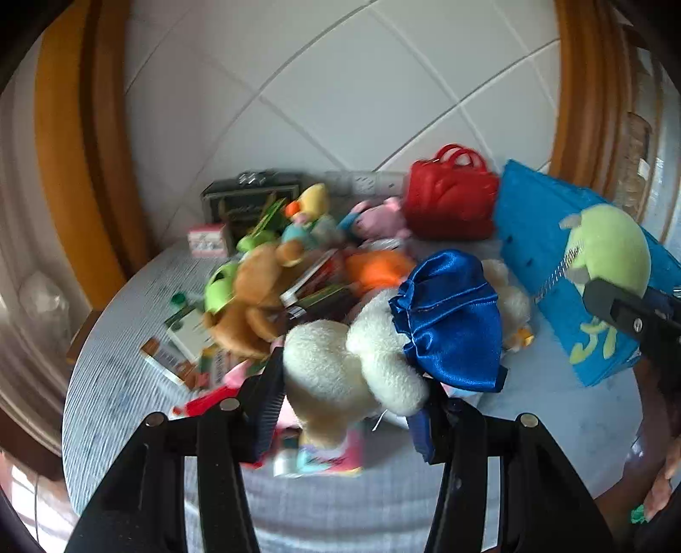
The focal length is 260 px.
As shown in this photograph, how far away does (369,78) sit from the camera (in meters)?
0.55

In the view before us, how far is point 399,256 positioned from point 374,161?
43.4cm

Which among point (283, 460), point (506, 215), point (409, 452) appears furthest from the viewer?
point (506, 215)

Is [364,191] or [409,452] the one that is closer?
[409,452]

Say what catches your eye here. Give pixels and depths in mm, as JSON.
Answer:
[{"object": "cream plush", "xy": [340, 366], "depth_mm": 86}, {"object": "table", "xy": [127, 383], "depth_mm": 337}]

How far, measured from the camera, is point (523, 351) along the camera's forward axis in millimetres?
423

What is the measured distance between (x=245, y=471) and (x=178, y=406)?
0.15m

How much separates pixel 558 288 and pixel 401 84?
0.67 meters

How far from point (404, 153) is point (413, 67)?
0.28 meters

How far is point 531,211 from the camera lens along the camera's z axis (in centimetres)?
48.3

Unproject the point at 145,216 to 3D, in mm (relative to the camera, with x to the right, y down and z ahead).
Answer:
(-667, -241, 687)

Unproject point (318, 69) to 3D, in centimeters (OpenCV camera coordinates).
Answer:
(-6.2, -58.8, 52.5)

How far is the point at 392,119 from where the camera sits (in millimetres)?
636

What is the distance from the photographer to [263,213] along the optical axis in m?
0.63

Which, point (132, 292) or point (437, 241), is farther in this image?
point (437, 241)

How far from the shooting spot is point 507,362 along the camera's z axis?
0.41 meters

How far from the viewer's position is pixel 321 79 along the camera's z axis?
1.789 feet

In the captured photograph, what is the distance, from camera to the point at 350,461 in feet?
0.81
